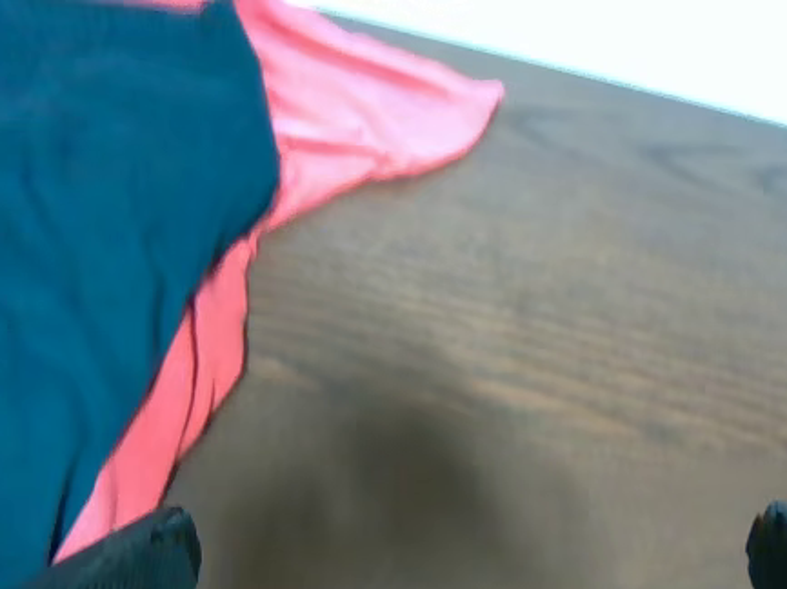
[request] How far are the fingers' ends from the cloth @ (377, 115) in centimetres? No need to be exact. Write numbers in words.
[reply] thirty-five centimetres
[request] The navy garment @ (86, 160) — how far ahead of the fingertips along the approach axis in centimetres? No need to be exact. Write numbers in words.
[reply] twenty centimetres
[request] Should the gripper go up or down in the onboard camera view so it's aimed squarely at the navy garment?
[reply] up
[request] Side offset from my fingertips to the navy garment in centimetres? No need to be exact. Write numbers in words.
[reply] left: eighteen centimetres
